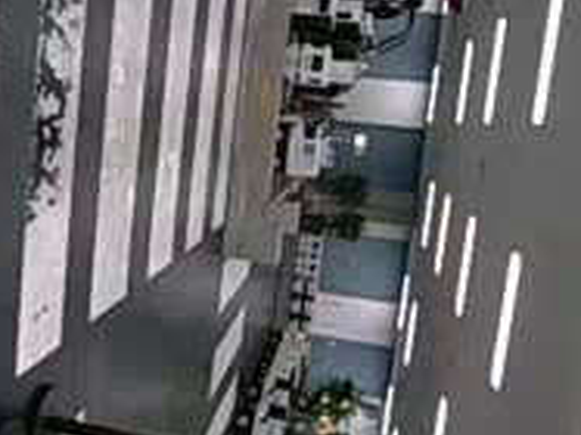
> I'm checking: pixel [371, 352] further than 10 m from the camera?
Yep
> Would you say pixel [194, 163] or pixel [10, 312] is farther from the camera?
Pixel [194, 163]
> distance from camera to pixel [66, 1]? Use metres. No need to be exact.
2.5 m
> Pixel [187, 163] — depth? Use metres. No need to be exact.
4.8 m
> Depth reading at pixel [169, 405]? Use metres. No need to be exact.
5.2 m
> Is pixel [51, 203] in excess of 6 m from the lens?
Nope
